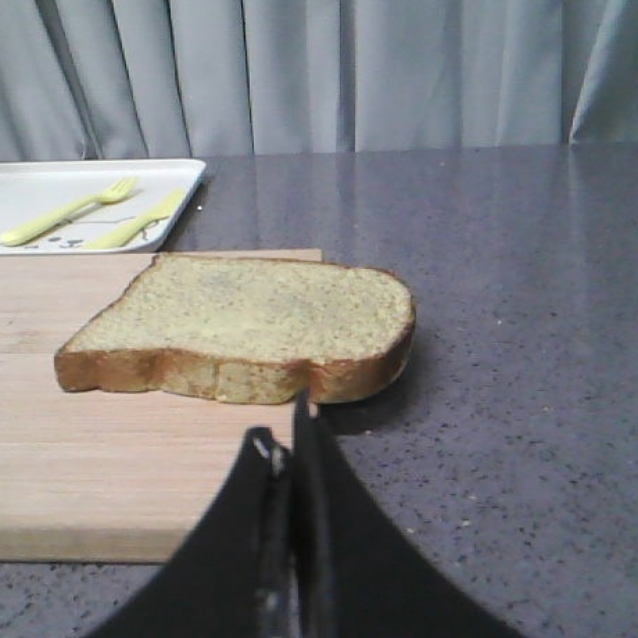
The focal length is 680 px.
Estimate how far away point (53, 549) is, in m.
0.219
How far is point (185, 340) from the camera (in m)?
0.286
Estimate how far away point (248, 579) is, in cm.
7.0
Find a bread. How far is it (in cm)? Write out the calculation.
Pixel: (257, 332)
Edges: (88, 322), (411, 337)
Apparent size = sqrt((411 - 88)^2 + (337 - 322)^2) = 323 px
Physical size ≈ 14.2 cm
Distance from the camera = focal length * physical size / apparent size = 680 * 14.2 / 323 = 29.9 cm
